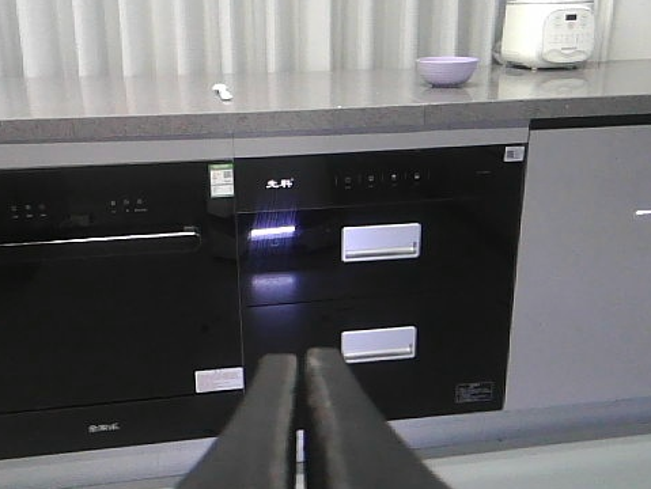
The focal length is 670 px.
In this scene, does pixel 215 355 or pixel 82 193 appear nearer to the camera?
pixel 82 193

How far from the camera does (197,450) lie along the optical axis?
145.4 centimetres

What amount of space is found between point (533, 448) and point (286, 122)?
971 millimetres

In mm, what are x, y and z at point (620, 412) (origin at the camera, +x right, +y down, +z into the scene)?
(693, 395, 1637)

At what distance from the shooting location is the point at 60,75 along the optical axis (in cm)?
174.6

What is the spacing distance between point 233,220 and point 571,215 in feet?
2.284

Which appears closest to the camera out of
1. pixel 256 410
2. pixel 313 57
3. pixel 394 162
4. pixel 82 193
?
pixel 256 410

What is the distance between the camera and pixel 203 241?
4.206ft

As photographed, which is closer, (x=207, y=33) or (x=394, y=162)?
(x=394, y=162)

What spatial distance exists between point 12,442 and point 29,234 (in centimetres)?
45.3

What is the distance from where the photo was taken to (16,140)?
1.157 m

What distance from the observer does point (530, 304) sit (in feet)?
4.841

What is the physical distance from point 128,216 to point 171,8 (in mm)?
738

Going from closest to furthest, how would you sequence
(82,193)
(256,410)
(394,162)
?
(256,410) < (82,193) < (394,162)

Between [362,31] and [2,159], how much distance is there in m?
1.030

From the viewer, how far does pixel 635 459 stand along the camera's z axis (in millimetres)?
1575

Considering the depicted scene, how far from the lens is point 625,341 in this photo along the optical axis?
155.8cm

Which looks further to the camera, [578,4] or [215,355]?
[578,4]

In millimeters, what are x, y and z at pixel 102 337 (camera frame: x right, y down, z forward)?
(-438, 183, 1311)

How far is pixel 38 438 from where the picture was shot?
4.480 ft

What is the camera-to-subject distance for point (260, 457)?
8.2 cm

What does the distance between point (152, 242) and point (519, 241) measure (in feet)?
2.444

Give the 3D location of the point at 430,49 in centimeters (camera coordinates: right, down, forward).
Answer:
(29.5, -55.2, 189.9)
